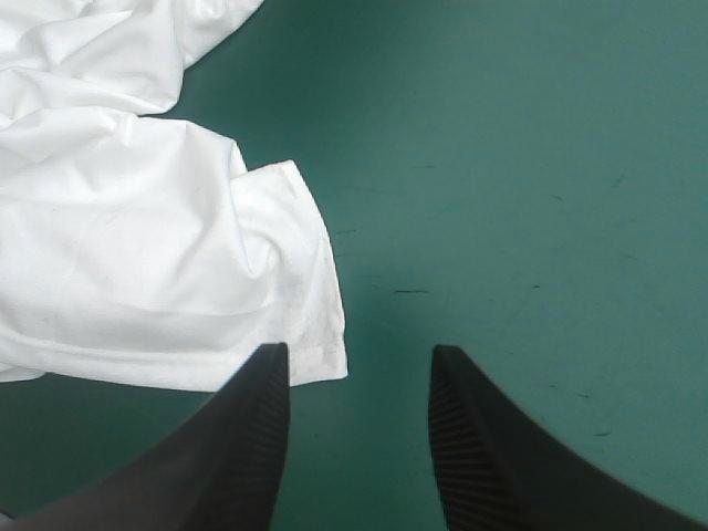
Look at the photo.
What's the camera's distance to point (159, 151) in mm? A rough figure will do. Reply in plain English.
Roughly 332 mm from the viewpoint.

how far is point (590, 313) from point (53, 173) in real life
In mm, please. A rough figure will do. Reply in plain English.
My estimate is 328 mm.

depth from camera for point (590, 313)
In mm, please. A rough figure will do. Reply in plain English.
I'd say 327 mm.

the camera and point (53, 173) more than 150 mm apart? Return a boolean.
true

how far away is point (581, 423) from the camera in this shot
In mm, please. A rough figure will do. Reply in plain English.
It's about 321 mm away.

